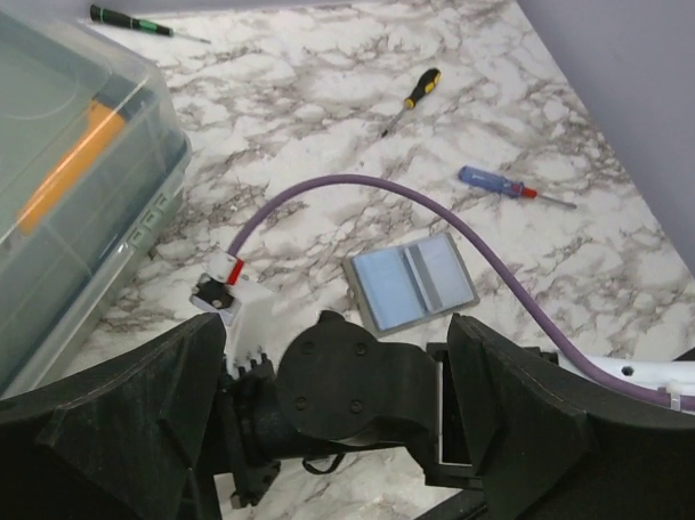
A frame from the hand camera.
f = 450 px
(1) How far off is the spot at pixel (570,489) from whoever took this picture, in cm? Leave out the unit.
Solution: 6.8
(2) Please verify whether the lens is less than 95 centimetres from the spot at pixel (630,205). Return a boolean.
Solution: True
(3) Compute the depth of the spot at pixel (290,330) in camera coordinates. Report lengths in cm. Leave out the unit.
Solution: 50.4
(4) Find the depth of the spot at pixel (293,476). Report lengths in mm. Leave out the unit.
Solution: 448
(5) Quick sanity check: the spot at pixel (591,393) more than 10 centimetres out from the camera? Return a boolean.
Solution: False
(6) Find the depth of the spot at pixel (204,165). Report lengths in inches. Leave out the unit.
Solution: 21.8
